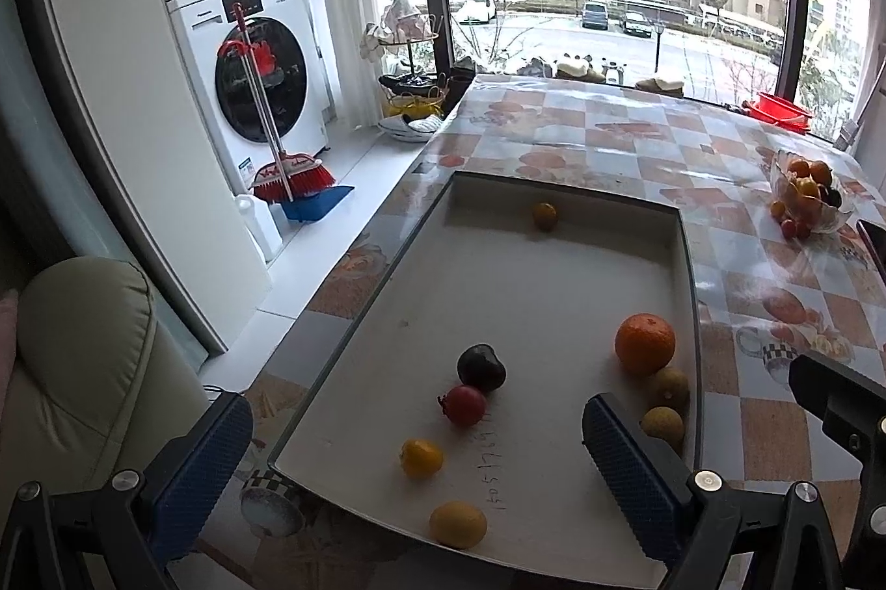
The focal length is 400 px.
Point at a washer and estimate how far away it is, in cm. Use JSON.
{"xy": [285, 76], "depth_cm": 132.2}
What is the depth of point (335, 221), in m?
1.328
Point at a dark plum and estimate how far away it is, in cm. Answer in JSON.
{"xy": [480, 368], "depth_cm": 21.2}
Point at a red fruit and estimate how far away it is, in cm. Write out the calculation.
Pixel: (464, 405)
Endpoints: (449, 420), (478, 391)
Size in pixels = sqrt((478 - 449)^2 + (420 - 391)^2) = 41 px
Physical size ≈ 2.2 cm
Distance = focal length * physical size / size in pixels = 400 * 2.2 / 41 = 21.5 cm
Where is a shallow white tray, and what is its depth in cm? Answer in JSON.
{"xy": [550, 283], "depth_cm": 27.8}
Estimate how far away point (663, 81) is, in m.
1.321
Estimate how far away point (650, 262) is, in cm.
27.9
